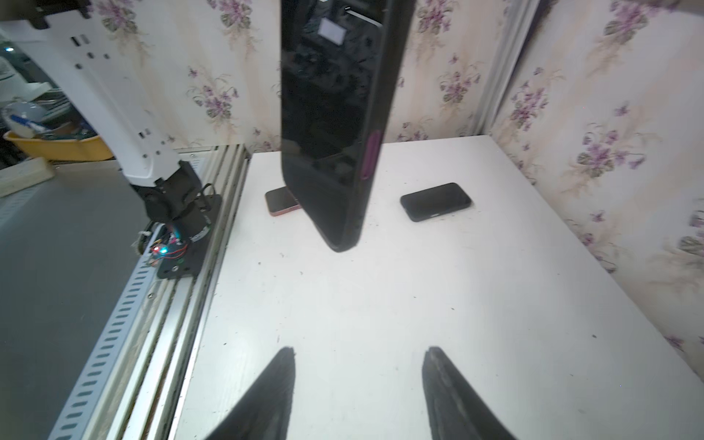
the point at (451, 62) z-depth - 0.665 meters
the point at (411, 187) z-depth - 0.600 meters
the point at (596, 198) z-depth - 0.490 meters
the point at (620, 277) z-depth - 0.451 meters
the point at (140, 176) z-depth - 0.366 meters
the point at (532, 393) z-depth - 0.330 meters
